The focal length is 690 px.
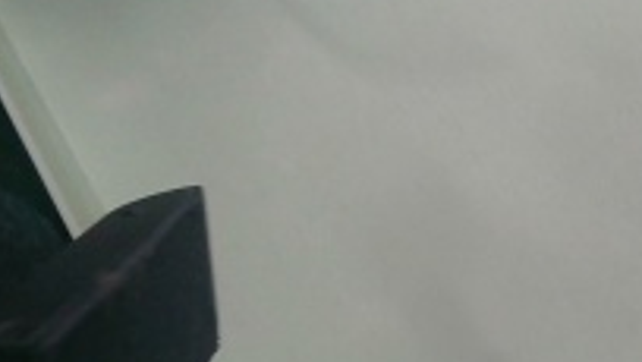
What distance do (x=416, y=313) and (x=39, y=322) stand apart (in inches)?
5.46

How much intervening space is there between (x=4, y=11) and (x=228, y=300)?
0.175 m

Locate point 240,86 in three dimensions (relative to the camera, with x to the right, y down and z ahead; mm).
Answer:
(-27, -34, 254)

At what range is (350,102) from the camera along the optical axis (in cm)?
23.8

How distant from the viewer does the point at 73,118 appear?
0.265 m

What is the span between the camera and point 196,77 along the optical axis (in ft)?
0.860

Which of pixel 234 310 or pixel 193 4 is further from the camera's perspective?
pixel 193 4

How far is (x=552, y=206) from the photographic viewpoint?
7.79 inches

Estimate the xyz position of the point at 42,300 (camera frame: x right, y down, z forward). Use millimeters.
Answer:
(-26, 11, 71)

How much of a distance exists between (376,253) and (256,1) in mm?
123

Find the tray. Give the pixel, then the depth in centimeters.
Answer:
[445, 118], 22.5 centimeters

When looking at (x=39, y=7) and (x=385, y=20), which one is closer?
(x=385, y=20)

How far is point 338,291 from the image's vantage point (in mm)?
202

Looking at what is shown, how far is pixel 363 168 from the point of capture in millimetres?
223

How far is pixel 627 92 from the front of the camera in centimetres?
21.1

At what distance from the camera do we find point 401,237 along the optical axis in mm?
206
